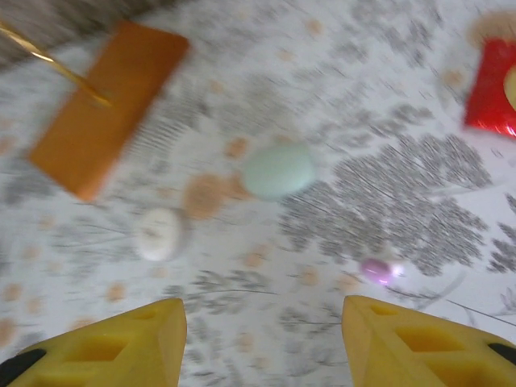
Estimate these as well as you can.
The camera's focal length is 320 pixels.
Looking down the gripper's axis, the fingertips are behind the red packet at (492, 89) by 17cm.
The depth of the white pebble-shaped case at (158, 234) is 27cm.
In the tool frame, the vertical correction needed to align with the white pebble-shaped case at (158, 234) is 8cm down.
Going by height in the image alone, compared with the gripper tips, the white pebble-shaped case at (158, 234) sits higher.
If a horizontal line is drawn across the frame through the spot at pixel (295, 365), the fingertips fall above it.
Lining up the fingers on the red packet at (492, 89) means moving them 17cm right and 4cm up.
